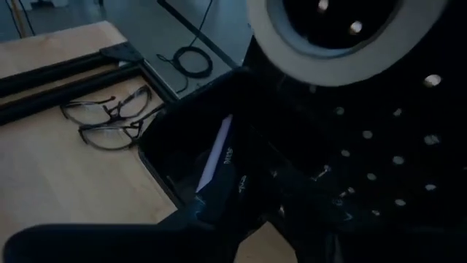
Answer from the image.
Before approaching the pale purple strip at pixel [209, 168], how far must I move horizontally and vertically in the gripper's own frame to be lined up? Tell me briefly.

Go 29 millimeters left and 28 millimeters down.

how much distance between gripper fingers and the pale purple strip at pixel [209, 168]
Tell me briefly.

Roughly 69 millimeters.

